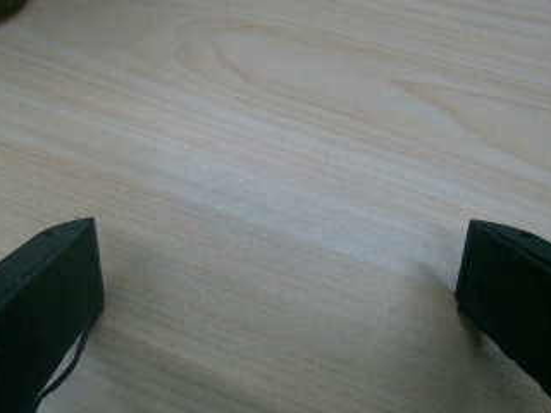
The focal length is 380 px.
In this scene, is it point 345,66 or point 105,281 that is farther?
point 345,66

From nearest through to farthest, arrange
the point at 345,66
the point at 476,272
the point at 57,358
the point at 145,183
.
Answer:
the point at 57,358, the point at 476,272, the point at 145,183, the point at 345,66

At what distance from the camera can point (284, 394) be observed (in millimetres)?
88

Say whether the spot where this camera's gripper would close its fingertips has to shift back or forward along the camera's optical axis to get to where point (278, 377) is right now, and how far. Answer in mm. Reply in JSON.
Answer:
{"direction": "back", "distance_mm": 23}

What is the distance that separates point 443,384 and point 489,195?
2.27 inches

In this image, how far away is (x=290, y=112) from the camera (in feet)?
0.416

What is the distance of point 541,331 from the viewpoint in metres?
0.070

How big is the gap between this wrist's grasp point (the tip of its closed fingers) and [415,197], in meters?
0.043

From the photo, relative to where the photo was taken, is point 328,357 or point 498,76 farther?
point 498,76

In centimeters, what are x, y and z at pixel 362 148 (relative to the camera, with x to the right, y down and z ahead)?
(2.7, -1.8, 12.2)

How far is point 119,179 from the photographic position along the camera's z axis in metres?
0.111

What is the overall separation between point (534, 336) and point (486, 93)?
0.310 ft

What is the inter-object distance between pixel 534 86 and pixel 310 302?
0.373 feet

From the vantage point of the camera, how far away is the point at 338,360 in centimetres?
9.2

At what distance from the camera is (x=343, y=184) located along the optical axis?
4.54 inches

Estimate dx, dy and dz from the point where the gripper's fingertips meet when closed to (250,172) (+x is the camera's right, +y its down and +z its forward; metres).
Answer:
(-0.008, -0.017, 0.002)

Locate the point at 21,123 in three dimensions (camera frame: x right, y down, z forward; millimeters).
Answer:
(-85, -28, 118)

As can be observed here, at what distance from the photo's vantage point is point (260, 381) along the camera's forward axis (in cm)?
8.9

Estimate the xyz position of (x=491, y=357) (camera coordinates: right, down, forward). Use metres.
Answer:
(0.052, 0.037, 0.095)

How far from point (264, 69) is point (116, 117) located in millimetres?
55

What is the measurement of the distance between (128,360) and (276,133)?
79 mm

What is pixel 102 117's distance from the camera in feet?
0.397

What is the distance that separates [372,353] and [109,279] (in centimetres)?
7.0

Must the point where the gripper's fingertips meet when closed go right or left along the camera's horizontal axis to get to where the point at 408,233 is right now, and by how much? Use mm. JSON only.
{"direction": "right", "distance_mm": 38}

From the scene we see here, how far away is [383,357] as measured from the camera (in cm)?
9.3

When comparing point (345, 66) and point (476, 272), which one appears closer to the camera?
point (476, 272)

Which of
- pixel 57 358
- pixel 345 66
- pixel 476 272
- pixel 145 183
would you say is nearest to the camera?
pixel 57 358
